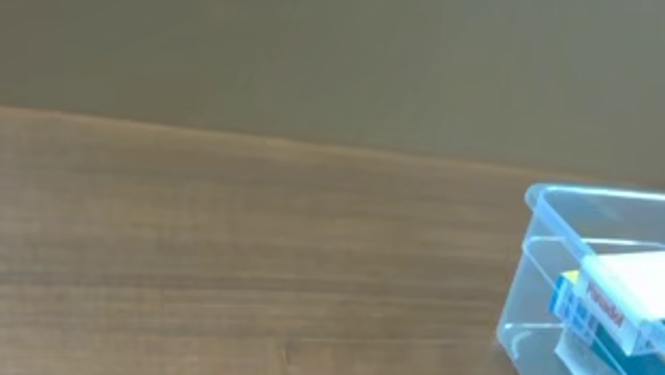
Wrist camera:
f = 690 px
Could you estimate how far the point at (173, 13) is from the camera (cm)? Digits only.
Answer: 55.1
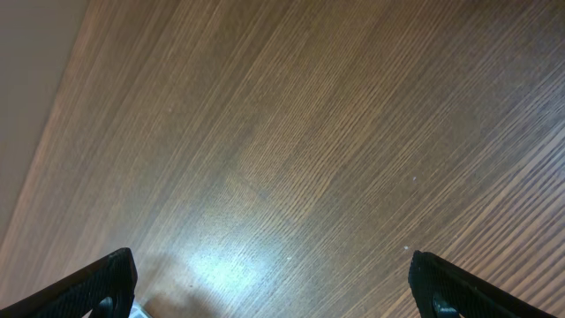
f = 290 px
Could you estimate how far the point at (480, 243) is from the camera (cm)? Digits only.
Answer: 25.2
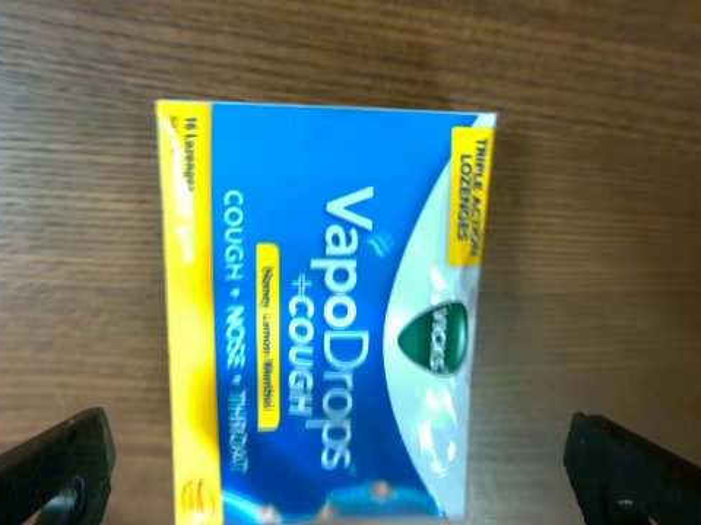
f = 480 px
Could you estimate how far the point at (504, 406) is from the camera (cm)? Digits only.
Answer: 16.5
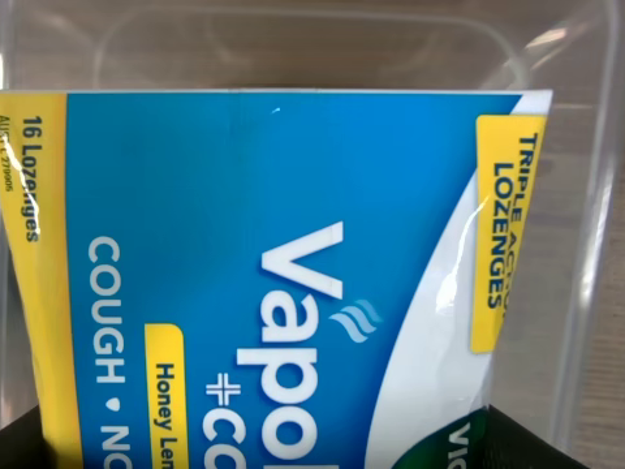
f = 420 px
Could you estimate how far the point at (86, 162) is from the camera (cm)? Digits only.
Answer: 5.8
